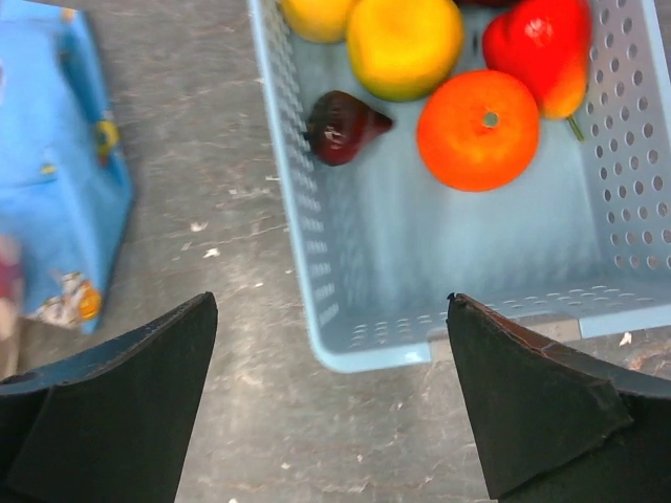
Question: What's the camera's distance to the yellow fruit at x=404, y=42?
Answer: About 25 cm.

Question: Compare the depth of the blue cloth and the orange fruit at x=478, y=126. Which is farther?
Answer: The blue cloth.

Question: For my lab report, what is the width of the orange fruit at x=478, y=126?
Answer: About 7 cm.

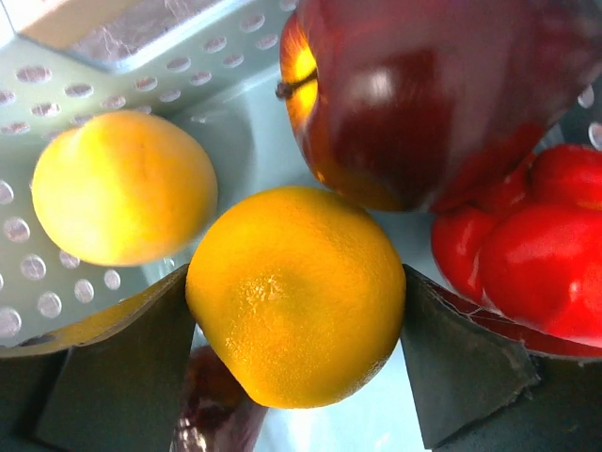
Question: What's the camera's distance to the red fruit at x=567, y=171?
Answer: About 10 cm.

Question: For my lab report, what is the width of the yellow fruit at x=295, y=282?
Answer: About 6 cm.

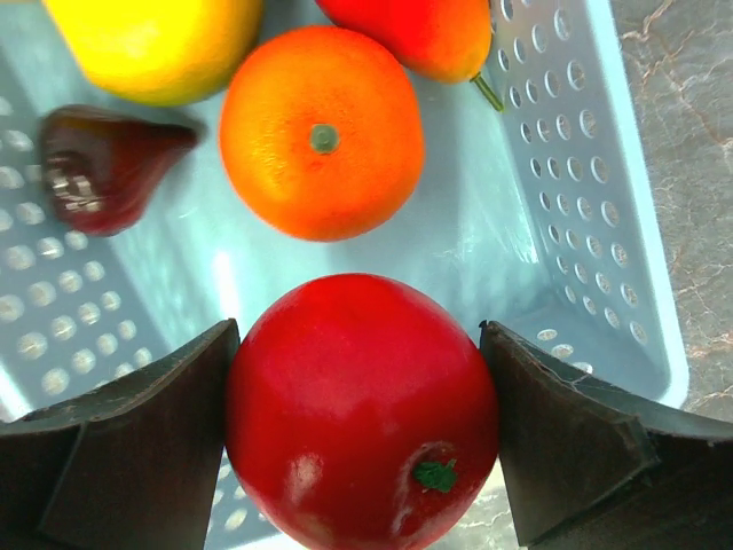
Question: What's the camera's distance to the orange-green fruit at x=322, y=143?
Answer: About 15 cm.

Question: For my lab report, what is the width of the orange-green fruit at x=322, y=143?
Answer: About 7 cm.

